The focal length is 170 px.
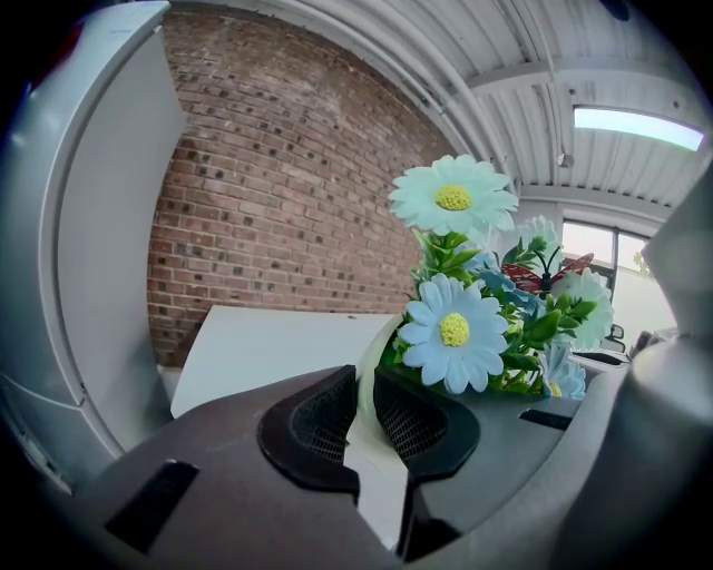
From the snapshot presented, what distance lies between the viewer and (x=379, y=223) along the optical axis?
1065 mm

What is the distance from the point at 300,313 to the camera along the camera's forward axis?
861 mm

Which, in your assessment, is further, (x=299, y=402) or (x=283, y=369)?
(x=283, y=369)

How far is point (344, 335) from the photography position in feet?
2.440

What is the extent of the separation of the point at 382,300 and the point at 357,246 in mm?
463

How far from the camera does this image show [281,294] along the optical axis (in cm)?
82.9

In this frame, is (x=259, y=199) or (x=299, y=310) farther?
(x=299, y=310)

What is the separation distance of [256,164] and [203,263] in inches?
19.97

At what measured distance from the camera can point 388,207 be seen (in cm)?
107.3

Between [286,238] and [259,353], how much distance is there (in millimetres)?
551

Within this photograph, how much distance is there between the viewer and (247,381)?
12.92 inches

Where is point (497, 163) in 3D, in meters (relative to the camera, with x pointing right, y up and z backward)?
(1.472, 1.312, -1.269)

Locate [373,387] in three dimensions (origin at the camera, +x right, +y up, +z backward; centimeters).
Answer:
(0.9, -6.6, -9.7)

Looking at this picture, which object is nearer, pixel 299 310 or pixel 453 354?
pixel 453 354

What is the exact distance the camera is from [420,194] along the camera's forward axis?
0.351 ft

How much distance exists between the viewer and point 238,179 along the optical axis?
1.902ft

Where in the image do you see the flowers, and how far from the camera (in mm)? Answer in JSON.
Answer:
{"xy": [457, 334], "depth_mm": 94}

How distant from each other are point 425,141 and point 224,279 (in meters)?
1.712
